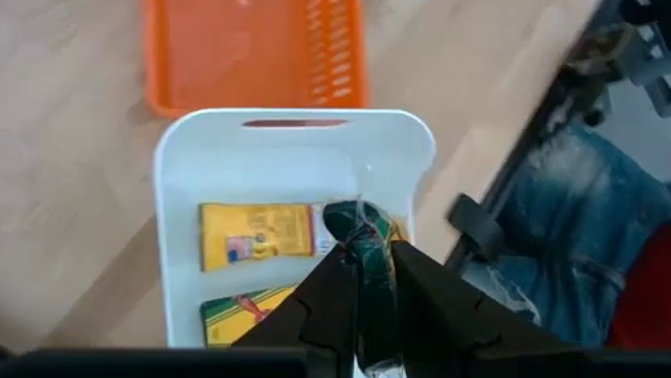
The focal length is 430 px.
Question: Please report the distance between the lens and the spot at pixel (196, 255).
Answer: About 24.5 cm

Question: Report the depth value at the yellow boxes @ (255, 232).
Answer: About 25.1 cm

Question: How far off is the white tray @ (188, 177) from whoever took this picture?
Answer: About 24.9 cm

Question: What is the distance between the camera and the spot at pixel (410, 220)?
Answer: About 24.5 cm

